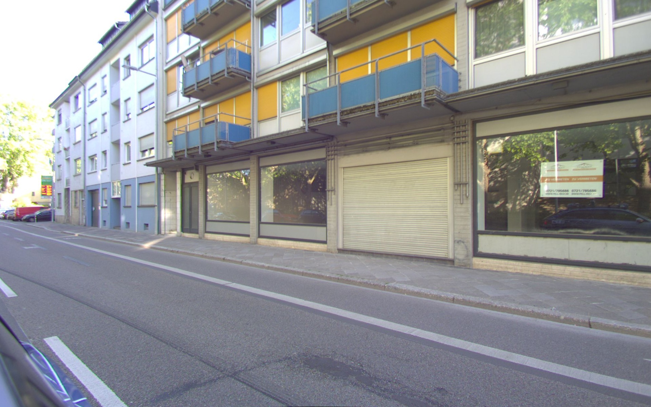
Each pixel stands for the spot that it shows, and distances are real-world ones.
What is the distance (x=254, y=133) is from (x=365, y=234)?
6.21 m

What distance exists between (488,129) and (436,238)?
9.08 ft

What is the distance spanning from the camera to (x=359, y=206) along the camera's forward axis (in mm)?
10009

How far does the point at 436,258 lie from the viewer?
8361 mm

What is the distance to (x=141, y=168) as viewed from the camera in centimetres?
2055

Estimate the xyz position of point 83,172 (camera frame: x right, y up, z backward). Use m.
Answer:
(-20.52, 2.52, -29.31)

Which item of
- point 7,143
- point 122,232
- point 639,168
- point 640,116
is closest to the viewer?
point 640,116

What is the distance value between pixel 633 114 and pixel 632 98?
0.98 feet

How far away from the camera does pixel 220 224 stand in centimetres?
1495

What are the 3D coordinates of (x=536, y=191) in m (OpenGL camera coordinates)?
(8.72, 0.42, -13.62)

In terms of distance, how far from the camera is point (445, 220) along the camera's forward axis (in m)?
8.30

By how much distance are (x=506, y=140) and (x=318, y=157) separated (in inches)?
213

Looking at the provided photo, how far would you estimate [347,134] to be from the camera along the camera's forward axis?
33.3 feet

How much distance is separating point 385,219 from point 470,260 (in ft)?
8.10

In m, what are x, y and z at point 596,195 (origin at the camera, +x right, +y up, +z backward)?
(5.22, 0.13, -6.41)

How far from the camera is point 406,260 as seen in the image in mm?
8905

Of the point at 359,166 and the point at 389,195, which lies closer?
the point at 389,195

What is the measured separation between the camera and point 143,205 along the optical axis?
20534mm

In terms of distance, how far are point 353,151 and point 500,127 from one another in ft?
12.8

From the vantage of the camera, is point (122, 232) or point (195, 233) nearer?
point (195, 233)

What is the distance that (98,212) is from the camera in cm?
2748

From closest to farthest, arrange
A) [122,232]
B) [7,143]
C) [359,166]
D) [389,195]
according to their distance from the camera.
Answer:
[389,195], [359,166], [122,232], [7,143]

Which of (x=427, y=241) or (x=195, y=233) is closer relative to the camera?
(x=427, y=241)
